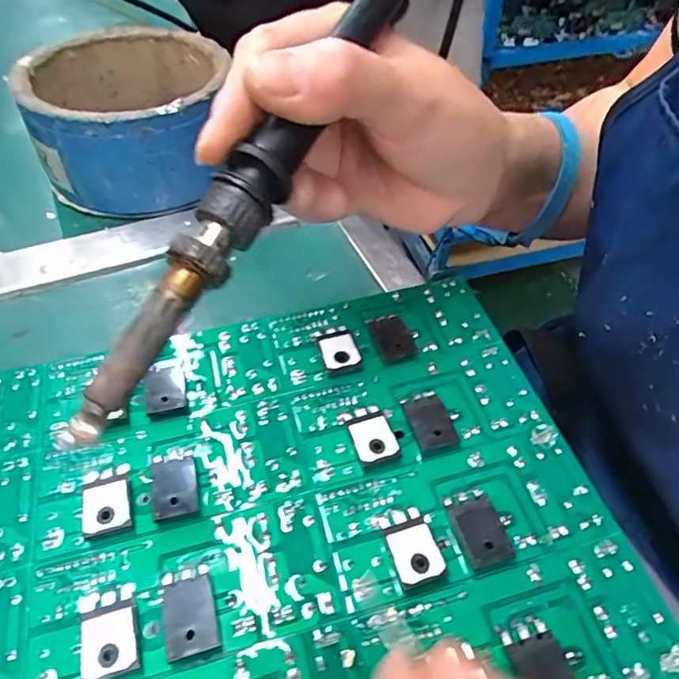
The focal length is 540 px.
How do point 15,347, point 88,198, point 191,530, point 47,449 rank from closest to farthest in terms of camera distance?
point 191,530, point 47,449, point 15,347, point 88,198

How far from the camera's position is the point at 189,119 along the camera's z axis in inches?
11.67

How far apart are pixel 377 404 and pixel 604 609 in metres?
0.102

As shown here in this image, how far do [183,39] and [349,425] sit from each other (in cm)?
28.9

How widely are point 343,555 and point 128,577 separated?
6.9 centimetres

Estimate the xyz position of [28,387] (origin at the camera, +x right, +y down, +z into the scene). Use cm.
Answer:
(-12.7, 2.0, 22.1)

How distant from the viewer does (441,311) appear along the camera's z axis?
24.5 centimetres

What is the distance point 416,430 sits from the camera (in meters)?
0.200

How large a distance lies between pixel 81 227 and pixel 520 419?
0.270 meters

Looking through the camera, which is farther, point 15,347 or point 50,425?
point 15,347

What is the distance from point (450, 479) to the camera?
0.192 metres

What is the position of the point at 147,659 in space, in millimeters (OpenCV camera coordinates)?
(-57, 95, 155)

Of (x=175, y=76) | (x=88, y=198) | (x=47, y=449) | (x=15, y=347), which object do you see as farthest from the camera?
(x=175, y=76)

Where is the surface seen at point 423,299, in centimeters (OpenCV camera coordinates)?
(3.9, -1.8, 25.1)

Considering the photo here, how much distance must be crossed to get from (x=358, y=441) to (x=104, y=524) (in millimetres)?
90

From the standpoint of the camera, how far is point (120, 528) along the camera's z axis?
6.96 inches

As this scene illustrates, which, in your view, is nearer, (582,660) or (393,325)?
(582,660)

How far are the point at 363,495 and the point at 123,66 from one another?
1.092ft

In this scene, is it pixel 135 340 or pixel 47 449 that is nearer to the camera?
pixel 135 340

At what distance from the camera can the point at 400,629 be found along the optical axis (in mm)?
159

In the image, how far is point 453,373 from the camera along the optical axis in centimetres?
22.2

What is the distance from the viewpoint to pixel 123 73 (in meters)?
0.371

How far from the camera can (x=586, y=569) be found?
16.9cm
